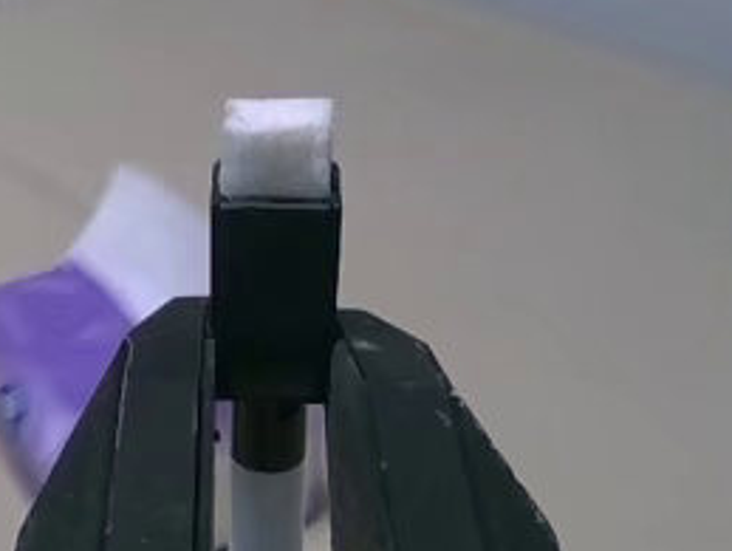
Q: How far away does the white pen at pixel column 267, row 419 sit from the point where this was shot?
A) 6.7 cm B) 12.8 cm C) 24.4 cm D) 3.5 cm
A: B) 12.8 cm
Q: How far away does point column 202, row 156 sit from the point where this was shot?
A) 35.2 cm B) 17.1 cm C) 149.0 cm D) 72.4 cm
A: D) 72.4 cm
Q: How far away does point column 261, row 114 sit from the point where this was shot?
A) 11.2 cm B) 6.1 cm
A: A) 11.2 cm
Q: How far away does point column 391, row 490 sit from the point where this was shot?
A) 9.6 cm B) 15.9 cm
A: A) 9.6 cm
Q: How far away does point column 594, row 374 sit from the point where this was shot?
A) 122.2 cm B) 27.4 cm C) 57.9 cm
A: C) 57.9 cm
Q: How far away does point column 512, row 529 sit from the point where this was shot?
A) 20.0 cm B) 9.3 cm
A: B) 9.3 cm
